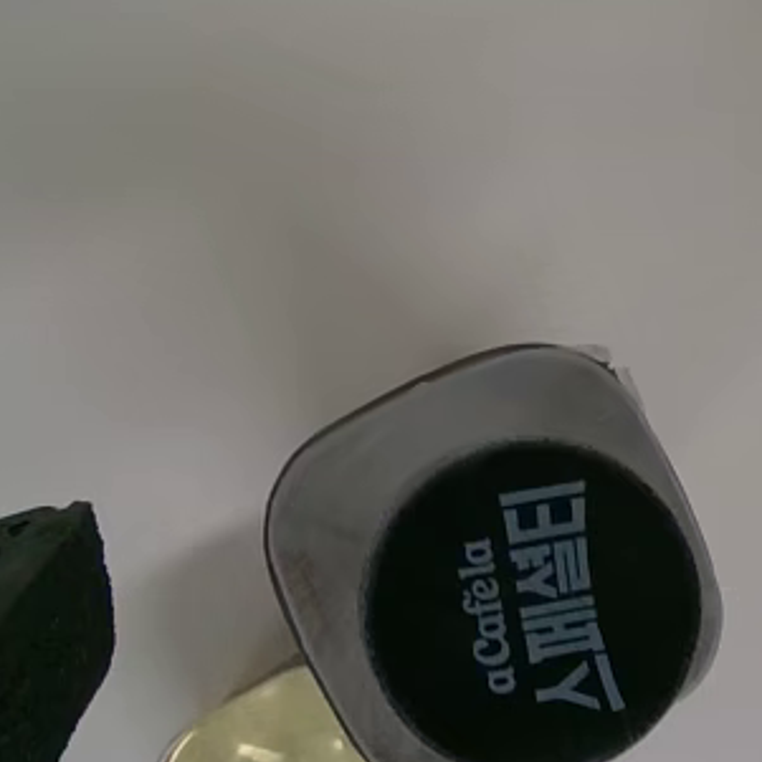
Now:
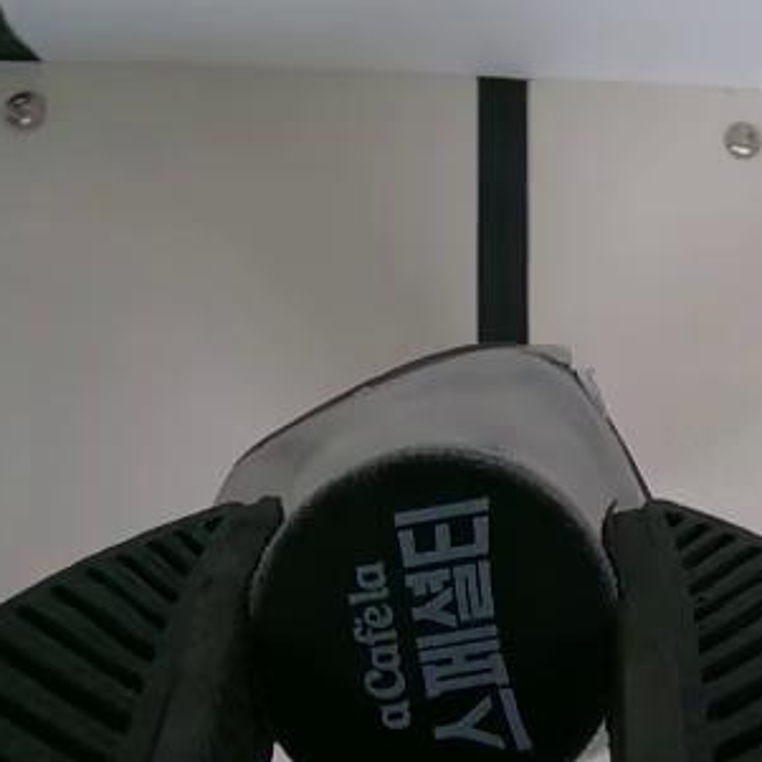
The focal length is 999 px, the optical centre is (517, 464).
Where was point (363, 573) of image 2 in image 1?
moved
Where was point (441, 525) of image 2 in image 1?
moved
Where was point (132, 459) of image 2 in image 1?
out of view
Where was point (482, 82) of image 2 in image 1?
out of view
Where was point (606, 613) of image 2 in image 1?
on the gripper
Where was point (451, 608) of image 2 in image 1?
moved
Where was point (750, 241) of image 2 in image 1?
[75, 82]
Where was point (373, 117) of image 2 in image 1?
out of view
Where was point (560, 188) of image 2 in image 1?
out of view
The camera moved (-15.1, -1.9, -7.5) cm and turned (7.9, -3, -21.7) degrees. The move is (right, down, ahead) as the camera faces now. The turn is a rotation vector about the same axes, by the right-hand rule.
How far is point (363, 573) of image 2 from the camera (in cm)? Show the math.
Same point in image 1: it moved, so can't triangulate
Estimated depth: about 9.7 cm
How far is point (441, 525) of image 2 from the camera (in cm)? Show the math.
Same point in image 1: it moved, so can't triangulate
Estimated depth: about 9.6 cm
